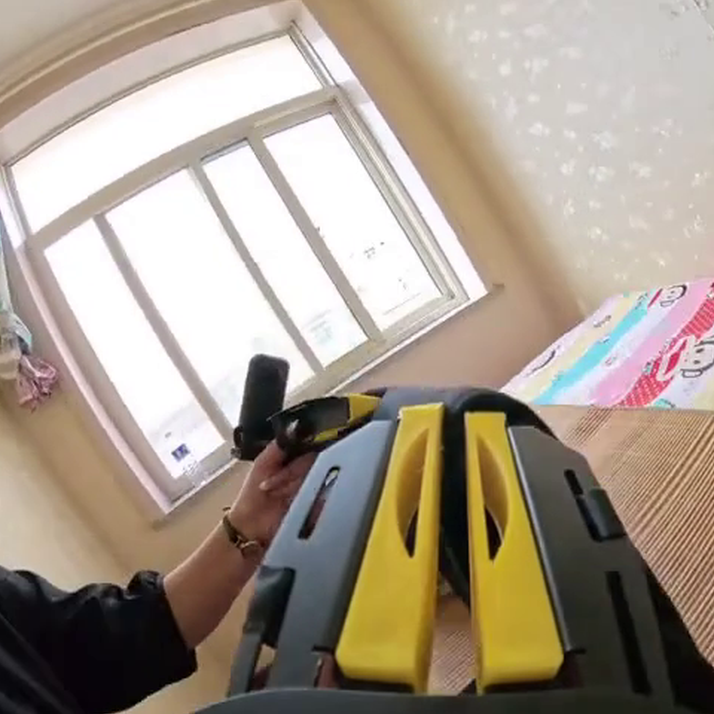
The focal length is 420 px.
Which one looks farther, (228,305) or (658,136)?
(228,305)

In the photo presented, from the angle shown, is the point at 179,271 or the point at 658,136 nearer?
the point at 658,136

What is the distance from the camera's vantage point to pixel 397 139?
203.6 cm

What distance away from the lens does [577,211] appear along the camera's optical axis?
5.280ft

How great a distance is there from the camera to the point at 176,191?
1988 mm

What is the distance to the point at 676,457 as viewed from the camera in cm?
58.0

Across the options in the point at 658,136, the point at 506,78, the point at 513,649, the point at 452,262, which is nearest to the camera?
the point at 513,649

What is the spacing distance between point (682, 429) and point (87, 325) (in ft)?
7.497

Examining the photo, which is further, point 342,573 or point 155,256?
point 155,256

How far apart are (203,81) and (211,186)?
688mm

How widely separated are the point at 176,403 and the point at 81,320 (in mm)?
634

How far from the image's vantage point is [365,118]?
2.138 m

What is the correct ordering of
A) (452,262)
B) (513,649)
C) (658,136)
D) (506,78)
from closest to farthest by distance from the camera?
(513,649) → (658,136) → (506,78) → (452,262)

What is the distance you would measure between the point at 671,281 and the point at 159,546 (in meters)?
2.428

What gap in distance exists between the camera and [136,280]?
1.904 m

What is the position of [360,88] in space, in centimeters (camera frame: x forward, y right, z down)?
(203.6, -4.0, -143.1)

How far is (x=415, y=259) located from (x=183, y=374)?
51.08 inches

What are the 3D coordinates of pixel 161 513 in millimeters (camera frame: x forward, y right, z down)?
(1677, -884, 643)

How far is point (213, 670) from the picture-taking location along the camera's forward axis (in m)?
1.592

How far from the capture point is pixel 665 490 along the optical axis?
535 millimetres

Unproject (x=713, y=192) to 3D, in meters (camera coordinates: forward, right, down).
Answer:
(1.011, 1.129, -0.610)

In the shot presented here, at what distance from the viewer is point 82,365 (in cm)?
177.9
